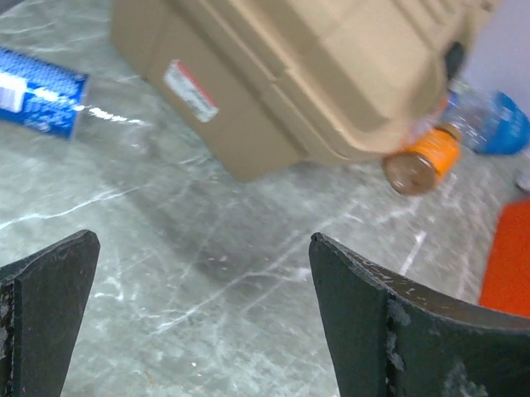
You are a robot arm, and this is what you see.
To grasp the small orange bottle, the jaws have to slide right.
